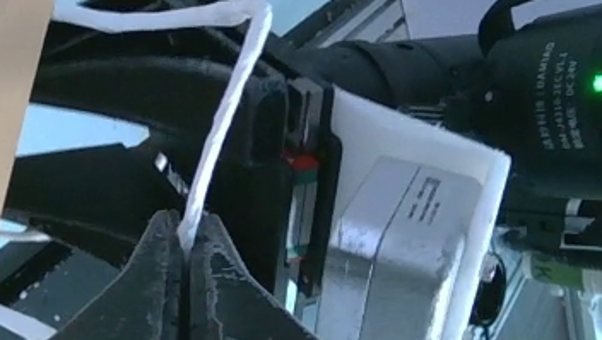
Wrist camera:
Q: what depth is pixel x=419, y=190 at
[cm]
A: 15.8 cm
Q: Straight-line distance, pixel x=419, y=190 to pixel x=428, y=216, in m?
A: 0.009 m
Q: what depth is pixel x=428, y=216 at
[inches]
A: 5.9 in
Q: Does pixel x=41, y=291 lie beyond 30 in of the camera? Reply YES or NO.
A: NO
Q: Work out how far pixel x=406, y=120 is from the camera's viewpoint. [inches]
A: 7.1 in
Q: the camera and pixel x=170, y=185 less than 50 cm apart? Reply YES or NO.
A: YES
